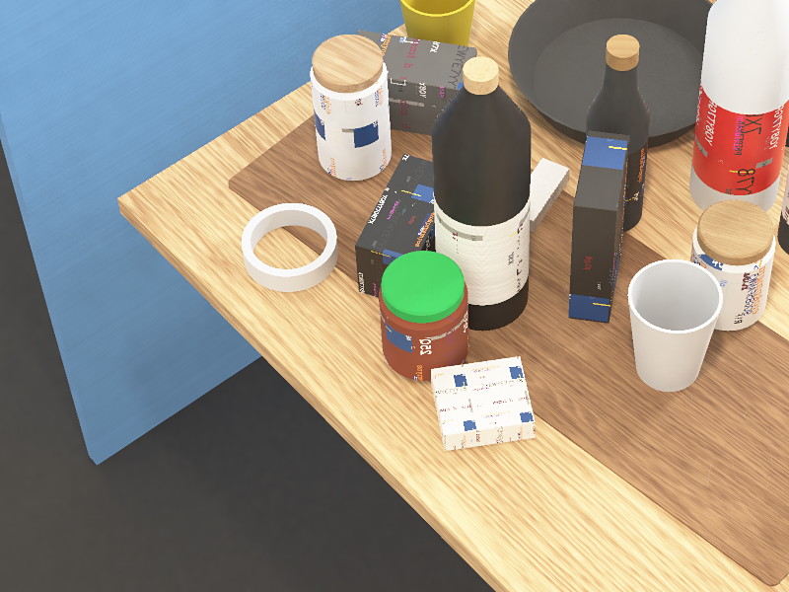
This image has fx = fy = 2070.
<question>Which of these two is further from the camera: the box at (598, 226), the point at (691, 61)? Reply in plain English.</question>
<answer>Depth comparison of the box at (598, 226) and the point at (691, 61): the farther is the point at (691, 61).</answer>
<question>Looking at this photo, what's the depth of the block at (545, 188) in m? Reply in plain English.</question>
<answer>The camera is separated from the block at (545, 188) by 2.06 m.</answer>
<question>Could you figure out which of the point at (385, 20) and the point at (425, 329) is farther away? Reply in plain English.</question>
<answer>Between the point at (385, 20) and the point at (425, 329), the more distant from the lens is the point at (385, 20).</answer>
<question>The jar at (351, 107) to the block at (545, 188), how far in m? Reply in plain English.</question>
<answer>A straight line from the jar at (351, 107) to the block at (545, 188) would be 0.21 m long.</answer>
